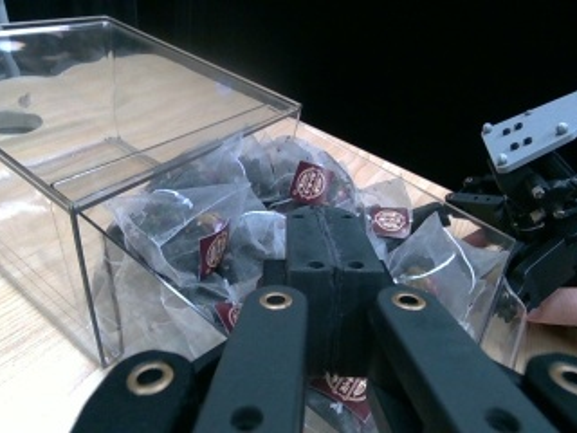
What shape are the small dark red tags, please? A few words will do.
Roughly square
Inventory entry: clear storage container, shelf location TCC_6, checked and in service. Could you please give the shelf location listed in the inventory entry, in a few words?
TCC_6
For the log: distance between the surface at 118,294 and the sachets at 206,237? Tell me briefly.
56 mm
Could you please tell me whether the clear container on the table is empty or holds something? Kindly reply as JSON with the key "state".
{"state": "holds something"}
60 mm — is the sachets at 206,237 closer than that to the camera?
No.
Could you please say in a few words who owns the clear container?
Sorry, the photo can't tell.
